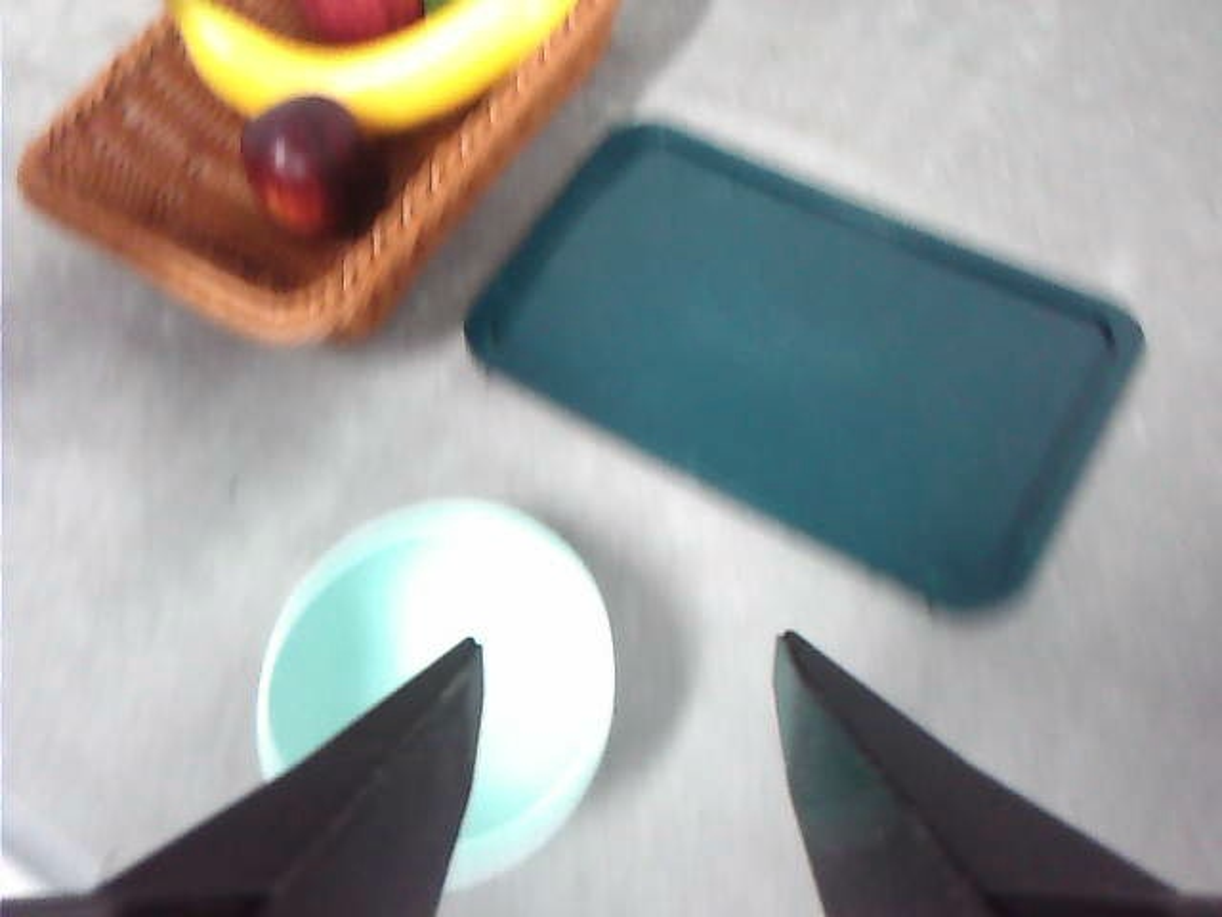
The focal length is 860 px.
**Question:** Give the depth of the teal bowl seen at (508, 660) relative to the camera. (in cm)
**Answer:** 34.3 centimetres

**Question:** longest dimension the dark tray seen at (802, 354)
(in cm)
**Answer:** 26.5 centimetres

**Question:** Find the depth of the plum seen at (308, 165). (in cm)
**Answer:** 37.4 centimetres

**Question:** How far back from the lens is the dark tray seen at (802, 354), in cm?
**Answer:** 38.1 centimetres

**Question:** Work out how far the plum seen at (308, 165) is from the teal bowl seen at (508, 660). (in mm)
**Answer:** 228 millimetres

